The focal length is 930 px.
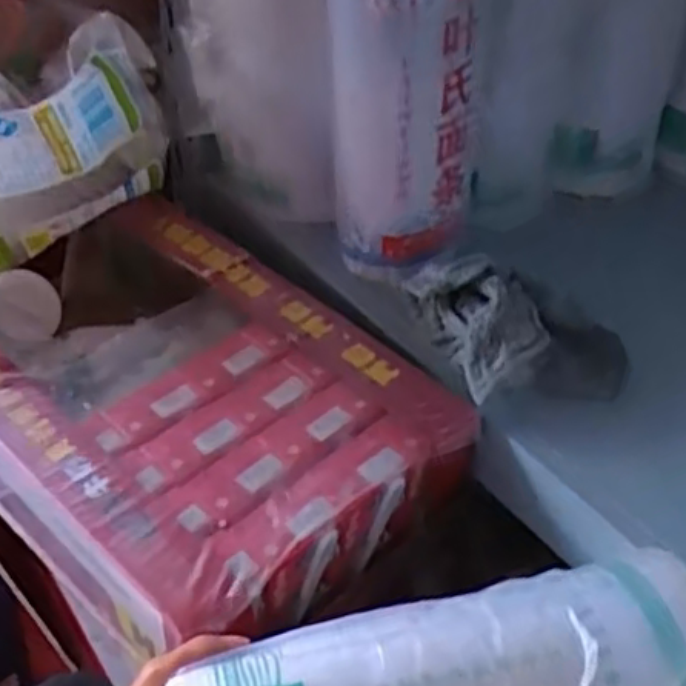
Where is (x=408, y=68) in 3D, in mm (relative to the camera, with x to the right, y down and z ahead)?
(35, -147, 506)

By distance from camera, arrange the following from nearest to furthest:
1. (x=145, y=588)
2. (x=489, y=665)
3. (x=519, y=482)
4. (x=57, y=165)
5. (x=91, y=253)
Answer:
(x=489, y=665) → (x=145, y=588) → (x=519, y=482) → (x=57, y=165) → (x=91, y=253)

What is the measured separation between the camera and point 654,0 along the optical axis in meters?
0.592

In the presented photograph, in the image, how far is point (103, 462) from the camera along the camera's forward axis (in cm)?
48.4

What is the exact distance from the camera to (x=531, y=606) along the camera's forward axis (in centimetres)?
38.9

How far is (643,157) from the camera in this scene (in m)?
0.679

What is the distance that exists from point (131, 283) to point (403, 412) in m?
0.230

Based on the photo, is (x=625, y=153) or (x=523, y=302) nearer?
(x=523, y=302)

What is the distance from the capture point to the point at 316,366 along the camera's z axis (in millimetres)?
540

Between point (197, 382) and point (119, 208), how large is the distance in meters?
0.159

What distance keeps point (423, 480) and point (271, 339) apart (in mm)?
125

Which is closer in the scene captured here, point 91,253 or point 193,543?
point 193,543

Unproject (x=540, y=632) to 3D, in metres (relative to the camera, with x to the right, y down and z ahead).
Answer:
(0.080, 0.118, 0.374)

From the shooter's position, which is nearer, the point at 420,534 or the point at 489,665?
the point at 489,665

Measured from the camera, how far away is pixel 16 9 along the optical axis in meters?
0.634

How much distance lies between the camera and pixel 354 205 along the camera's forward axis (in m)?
0.584

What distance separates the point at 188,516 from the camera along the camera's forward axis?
458 millimetres

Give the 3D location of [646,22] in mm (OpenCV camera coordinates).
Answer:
(194, -205, 603)

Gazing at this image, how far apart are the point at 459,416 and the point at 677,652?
0.182 metres

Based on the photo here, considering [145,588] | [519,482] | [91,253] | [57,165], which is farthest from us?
[91,253]

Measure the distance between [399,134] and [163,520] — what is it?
250mm

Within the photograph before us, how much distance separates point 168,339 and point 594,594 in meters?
0.295

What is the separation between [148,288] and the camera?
0.634 meters
